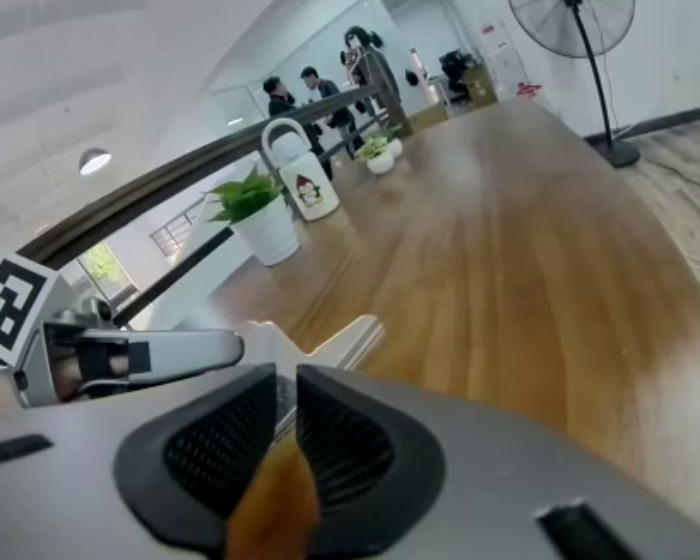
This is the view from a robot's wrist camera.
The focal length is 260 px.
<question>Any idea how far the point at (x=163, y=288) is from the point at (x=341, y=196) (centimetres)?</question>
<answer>About 47.8 cm apart.</answer>
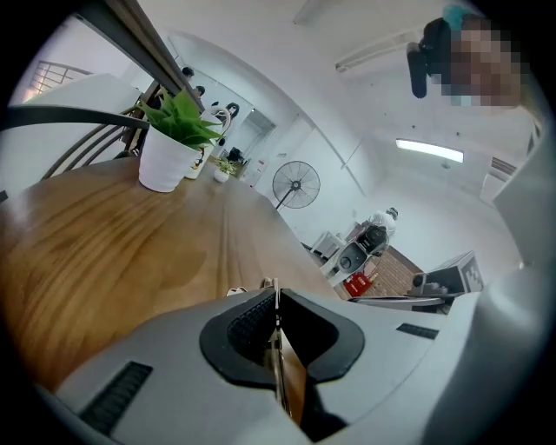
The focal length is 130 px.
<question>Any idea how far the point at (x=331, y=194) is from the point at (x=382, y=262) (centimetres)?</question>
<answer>About 193.8 cm apart.</answer>
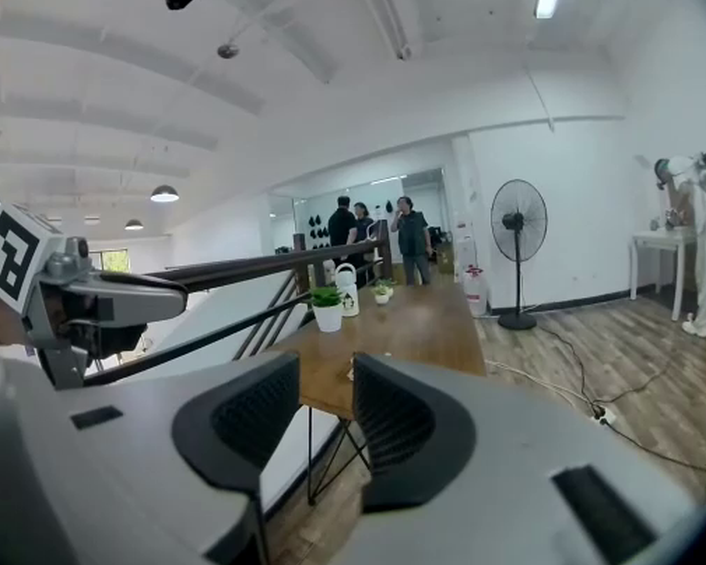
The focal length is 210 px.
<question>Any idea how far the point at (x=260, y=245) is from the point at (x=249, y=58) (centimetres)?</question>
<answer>About 307.5 cm apart.</answer>
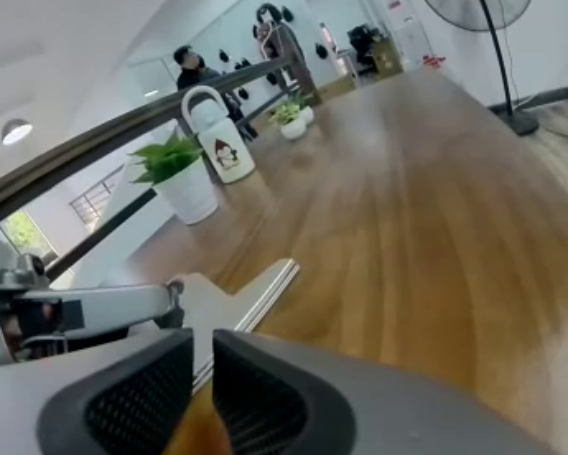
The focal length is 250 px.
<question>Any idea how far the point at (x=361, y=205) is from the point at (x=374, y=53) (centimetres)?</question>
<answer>About 492.7 cm apart.</answer>
